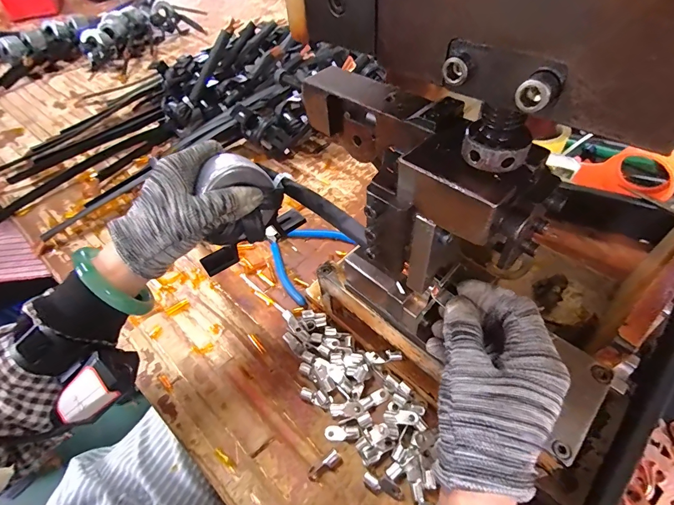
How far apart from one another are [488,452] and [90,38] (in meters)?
1.209

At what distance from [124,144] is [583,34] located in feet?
2.300

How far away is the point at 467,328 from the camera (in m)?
0.218

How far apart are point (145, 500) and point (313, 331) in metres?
0.273

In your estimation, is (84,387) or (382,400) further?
(382,400)

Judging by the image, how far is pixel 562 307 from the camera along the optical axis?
14.58 inches

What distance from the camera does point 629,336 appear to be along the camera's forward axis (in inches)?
10.19

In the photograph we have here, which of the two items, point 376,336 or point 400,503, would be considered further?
point 376,336

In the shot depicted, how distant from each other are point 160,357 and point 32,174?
479mm

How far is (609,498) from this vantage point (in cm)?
23.3

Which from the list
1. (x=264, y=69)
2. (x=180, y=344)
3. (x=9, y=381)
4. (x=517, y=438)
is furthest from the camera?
(x=264, y=69)

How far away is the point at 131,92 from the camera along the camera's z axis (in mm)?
776

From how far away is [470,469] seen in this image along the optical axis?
177 mm

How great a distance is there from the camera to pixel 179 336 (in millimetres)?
401

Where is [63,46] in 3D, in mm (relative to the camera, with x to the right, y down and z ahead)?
(-713, -537, 910)

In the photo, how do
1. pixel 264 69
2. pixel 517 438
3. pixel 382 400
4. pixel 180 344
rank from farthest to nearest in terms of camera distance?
pixel 264 69
pixel 180 344
pixel 382 400
pixel 517 438

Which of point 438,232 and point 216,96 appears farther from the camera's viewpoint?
point 216,96

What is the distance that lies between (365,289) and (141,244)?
17.4 cm

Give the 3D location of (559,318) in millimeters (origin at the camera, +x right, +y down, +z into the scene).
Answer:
(232, 69, 363)

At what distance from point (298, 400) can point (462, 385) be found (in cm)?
19.7

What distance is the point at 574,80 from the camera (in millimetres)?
113

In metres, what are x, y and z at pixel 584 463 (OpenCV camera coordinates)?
(0.201, 0.172, 0.283)

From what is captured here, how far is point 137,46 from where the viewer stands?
96.4 centimetres
